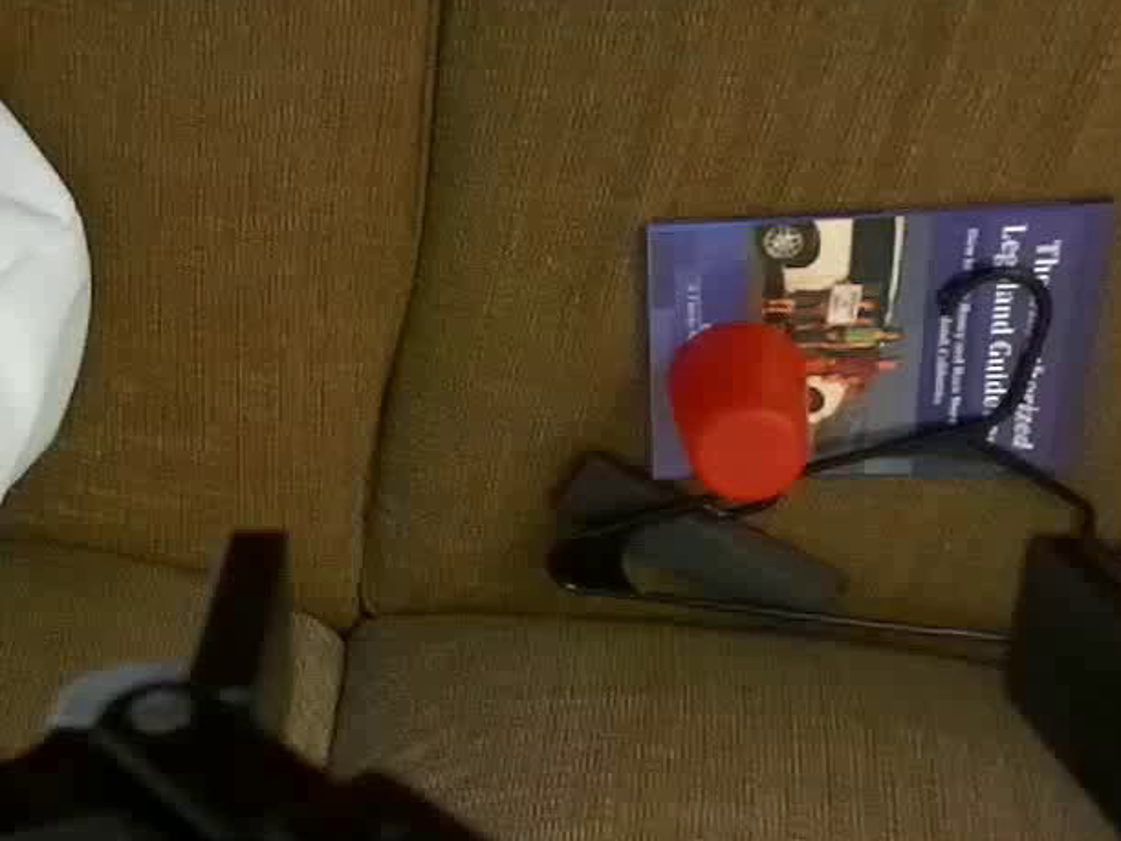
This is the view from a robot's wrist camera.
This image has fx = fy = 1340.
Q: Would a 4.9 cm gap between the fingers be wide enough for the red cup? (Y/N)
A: N
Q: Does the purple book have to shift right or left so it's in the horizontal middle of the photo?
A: left
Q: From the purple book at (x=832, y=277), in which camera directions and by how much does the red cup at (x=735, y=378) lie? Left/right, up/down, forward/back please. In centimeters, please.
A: left by 5.6 cm, down by 5.4 cm, back by 1.9 cm
